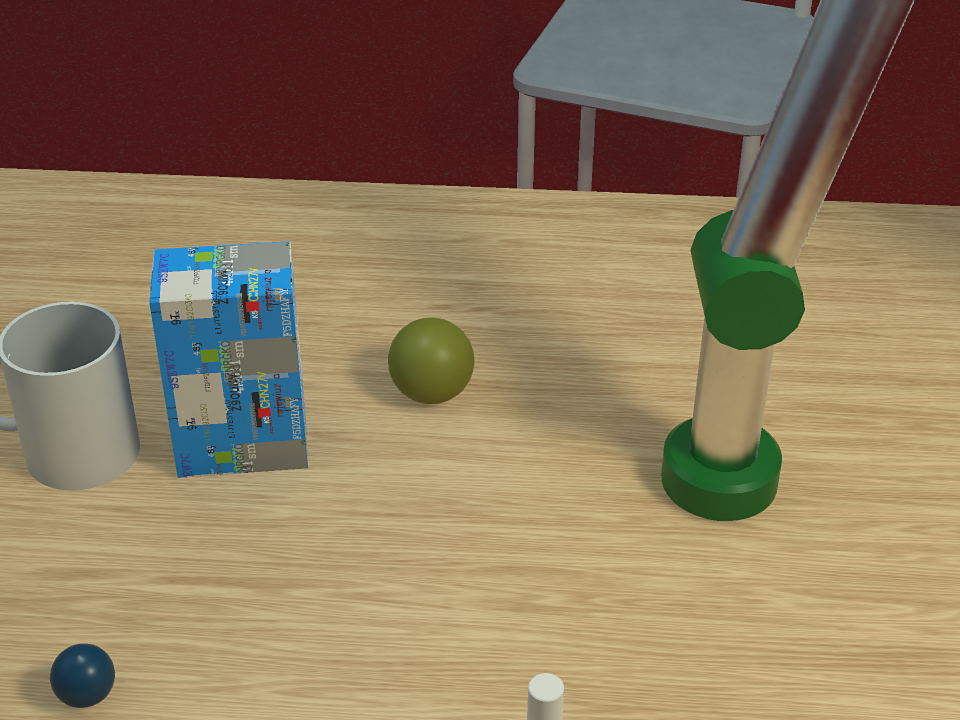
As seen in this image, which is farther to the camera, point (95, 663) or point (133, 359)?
point (133, 359)

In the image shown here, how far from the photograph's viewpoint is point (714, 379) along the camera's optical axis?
3.503 feet

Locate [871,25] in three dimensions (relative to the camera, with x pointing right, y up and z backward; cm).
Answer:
(22.3, 19.0, -89.6)

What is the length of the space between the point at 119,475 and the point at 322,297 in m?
0.257

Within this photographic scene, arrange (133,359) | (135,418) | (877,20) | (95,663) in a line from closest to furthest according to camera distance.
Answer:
(877,20) < (95,663) < (135,418) < (133,359)

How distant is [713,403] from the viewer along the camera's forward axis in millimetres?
1079

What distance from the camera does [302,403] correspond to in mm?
1135

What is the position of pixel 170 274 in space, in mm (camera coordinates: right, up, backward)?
(-212, 59, -1080)

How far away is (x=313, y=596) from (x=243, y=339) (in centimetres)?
18.2

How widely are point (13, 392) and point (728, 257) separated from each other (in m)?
0.504

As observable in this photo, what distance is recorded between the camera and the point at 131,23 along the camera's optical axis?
372.7cm

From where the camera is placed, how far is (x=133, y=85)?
3.496m

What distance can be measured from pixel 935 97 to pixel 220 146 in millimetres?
1560

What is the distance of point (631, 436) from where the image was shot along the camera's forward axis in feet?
3.919

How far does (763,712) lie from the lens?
992mm

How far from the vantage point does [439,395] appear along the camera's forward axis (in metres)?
1.193
